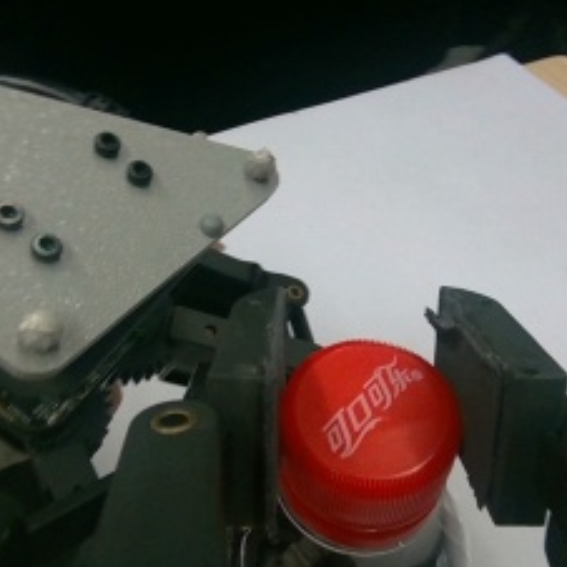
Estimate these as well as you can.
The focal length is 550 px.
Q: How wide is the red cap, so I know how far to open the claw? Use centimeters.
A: Maybe 3.2 cm.
